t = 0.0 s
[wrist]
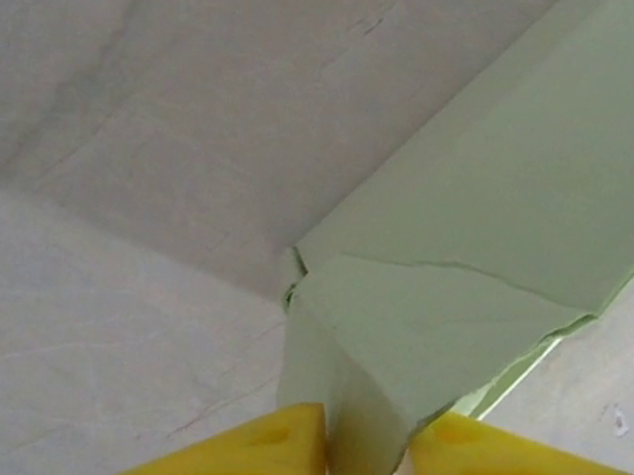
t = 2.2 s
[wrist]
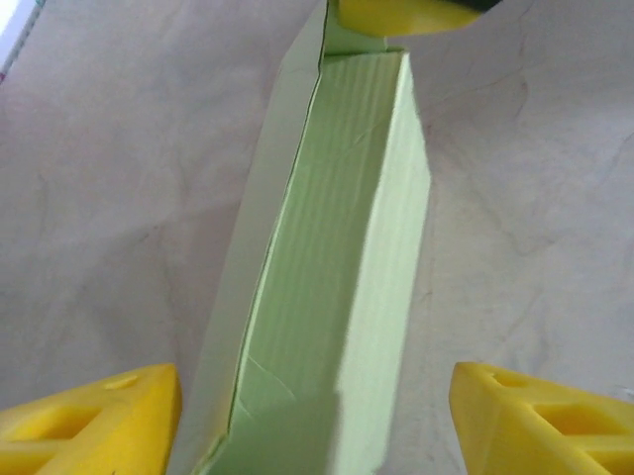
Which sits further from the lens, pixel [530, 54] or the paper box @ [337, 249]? pixel [530, 54]
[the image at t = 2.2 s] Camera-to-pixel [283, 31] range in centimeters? around 28.1 centimeters
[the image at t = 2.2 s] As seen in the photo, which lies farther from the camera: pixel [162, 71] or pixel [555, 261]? pixel [162, 71]
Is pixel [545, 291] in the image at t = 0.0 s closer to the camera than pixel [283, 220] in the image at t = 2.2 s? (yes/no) yes
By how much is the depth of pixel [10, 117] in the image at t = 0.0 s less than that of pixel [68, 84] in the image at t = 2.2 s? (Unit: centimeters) 14.4 centimeters
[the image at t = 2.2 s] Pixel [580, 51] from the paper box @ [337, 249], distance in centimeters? around 19.7 centimeters
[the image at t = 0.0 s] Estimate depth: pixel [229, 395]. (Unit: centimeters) around 21.4 centimeters
